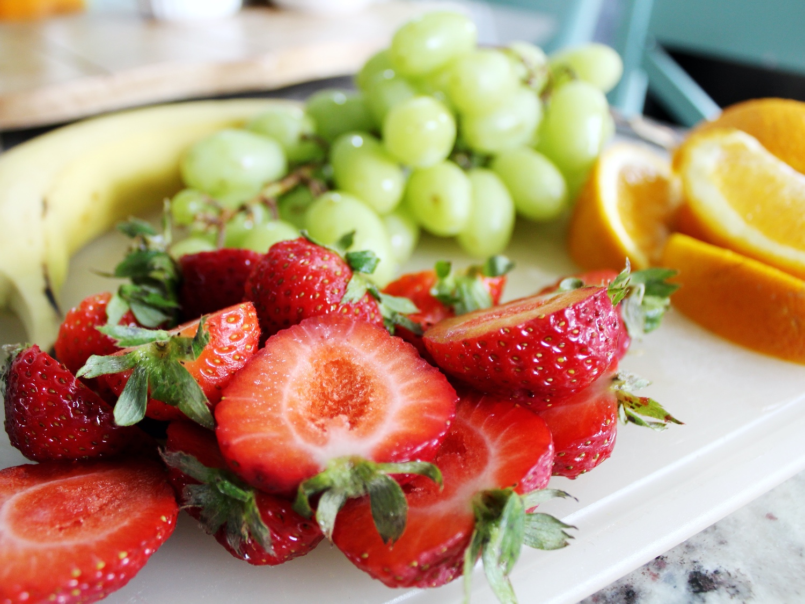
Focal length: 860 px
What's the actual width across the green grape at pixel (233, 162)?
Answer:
roughly 1.7cm
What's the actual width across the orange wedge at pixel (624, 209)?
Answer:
roughly 3.5cm
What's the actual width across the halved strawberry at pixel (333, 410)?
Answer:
roughly 3.8cm
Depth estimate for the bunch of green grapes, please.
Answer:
Its depth is about 22.4cm.
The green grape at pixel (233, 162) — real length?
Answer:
I make the green grape at pixel (233, 162) about 2.8cm.
